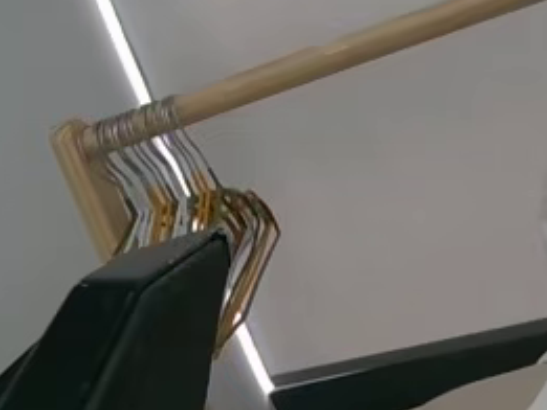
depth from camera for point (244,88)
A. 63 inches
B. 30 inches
B.
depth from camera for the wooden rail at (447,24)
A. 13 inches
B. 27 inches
B.
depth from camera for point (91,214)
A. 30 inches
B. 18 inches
A.
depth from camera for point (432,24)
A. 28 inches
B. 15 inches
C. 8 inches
A.
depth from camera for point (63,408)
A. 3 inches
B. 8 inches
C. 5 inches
A.
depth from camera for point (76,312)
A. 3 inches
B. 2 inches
A.
